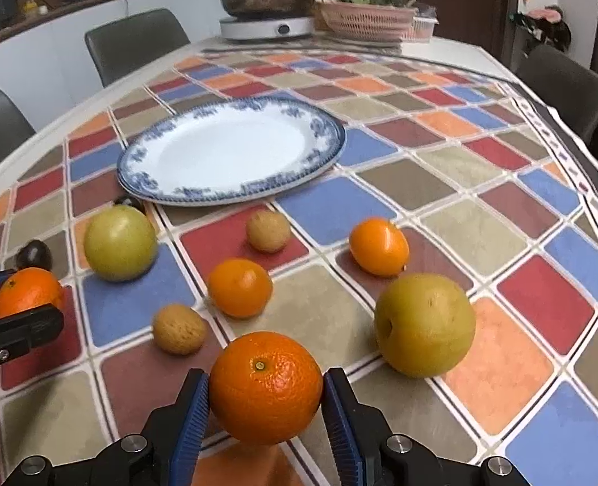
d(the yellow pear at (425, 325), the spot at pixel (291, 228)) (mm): 127
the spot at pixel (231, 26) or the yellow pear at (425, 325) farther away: spot at pixel (231, 26)
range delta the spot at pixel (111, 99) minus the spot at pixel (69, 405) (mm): 376
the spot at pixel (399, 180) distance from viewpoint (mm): 285
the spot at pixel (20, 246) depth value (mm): 240
